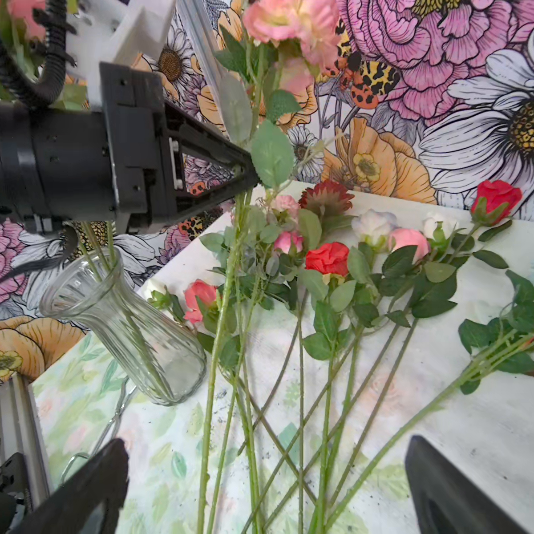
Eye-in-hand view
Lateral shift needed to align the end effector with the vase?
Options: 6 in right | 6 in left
6 in left

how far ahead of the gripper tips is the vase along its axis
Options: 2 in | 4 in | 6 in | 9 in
9 in

